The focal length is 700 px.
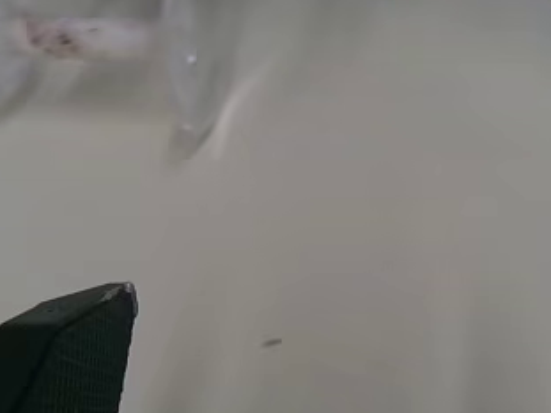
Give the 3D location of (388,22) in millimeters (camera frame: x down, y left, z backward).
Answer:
(-82, -51, -316)

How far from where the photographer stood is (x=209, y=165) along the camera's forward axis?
25.5cm

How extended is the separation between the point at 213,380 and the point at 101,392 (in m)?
0.10

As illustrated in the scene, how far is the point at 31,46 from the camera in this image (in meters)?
0.28

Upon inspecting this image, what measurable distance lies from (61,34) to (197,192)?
8.0 centimetres

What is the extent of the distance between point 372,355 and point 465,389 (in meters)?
0.03

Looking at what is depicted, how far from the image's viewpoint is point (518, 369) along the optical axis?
181mm

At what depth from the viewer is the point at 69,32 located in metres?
0.27

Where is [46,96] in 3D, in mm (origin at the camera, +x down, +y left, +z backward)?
(-45, 92, -294)

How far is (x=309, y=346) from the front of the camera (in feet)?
0.63

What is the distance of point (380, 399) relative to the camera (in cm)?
17.7

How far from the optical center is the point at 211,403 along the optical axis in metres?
0.18

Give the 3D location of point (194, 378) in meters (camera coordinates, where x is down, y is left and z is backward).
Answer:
(0.045, 0.021, -0.186)

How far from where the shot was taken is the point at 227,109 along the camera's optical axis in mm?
277

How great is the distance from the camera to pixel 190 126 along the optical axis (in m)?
0.27
